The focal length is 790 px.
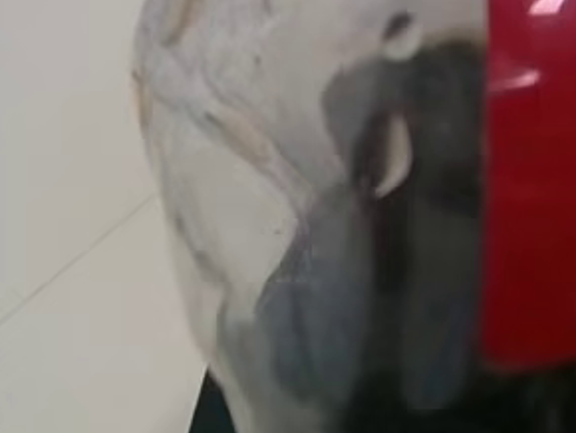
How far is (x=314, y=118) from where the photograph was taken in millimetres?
184

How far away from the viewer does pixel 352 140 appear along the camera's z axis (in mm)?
174

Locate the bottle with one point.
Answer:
(547, 145)

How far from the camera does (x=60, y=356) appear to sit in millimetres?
219

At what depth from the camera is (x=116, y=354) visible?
0.710 ft

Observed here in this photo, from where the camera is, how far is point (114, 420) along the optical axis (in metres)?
0.20

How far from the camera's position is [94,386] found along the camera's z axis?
21.1cm

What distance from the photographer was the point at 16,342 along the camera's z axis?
0.737ft
